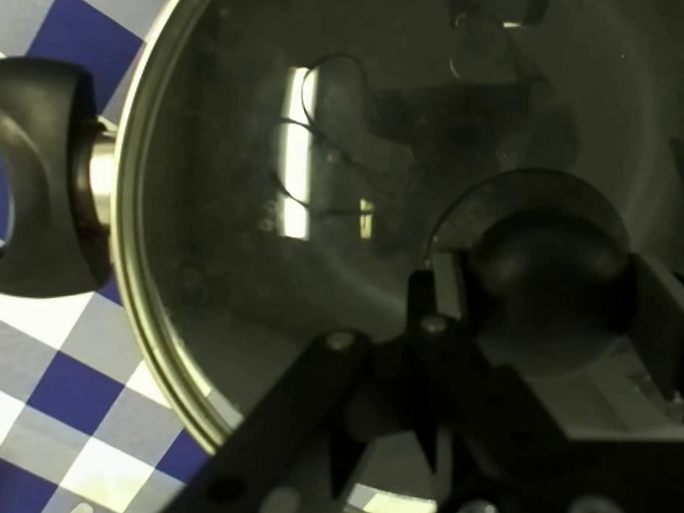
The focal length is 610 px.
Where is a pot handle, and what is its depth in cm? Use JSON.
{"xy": [51, 175], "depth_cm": 19.7}
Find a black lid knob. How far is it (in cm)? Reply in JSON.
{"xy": [545, 283], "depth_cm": 14.9}
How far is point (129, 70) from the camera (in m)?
0.28
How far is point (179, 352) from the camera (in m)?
0.20
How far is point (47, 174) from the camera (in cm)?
19.7
